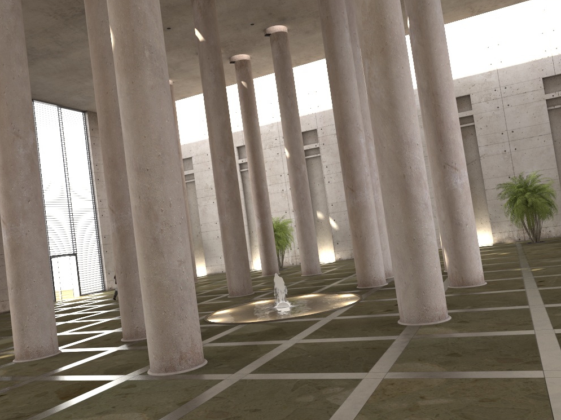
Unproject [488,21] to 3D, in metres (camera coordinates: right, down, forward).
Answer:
(10.04, -9.13, 24.13)

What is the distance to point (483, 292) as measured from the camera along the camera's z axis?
417 inches

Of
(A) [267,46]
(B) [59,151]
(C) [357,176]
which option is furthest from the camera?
(B) [59,151]

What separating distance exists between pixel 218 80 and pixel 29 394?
11788 mm

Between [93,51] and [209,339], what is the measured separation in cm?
662

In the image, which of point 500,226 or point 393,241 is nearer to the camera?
point 393,241

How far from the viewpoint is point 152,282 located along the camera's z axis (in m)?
7.25

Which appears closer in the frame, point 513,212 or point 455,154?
point 455,154

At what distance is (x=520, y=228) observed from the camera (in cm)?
2346

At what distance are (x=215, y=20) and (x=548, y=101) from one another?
627 inches

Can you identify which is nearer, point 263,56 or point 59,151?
point 263,56

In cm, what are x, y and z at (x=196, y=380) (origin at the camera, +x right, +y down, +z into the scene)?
(-112, 226, 663)

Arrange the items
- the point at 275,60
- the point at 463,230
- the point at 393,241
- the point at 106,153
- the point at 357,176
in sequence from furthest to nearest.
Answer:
the point at 275,60
the point at 357,176
the point at 463,230
the point at 106,153
the point at 393,241

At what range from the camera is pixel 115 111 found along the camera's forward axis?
35.1 feet

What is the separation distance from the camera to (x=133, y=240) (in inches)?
416

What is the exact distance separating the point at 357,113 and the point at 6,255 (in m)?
9.49

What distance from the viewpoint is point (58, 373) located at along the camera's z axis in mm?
8240

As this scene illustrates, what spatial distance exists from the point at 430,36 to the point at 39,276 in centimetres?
1017

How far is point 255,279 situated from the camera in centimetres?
2199

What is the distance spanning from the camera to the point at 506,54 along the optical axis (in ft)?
77.6

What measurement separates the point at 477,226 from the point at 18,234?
816 inches

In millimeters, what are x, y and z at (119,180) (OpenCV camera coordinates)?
(-3406, -635, 10613)

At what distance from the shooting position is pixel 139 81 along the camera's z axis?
739cm
